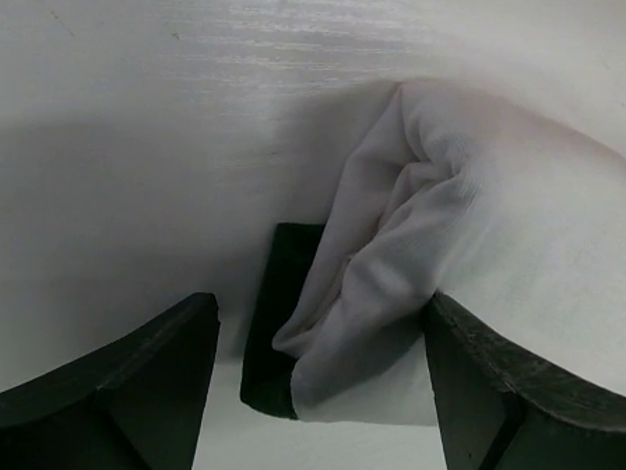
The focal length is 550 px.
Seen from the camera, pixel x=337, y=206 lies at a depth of 0.147 m.
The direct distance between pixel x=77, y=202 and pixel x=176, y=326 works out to 0.036 m.
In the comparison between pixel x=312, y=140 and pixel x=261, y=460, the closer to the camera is pixel x=312, y=140.
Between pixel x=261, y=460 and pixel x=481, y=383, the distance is 0.118 m.
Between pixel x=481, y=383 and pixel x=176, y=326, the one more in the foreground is pixel x=481, y=383.
